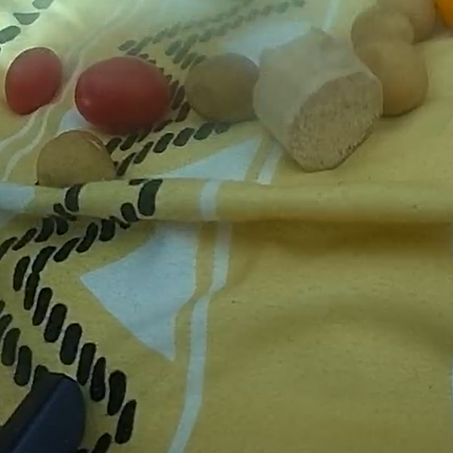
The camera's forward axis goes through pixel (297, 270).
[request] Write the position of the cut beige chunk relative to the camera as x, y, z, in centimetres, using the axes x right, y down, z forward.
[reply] (0.8, -3.3, 12.8)
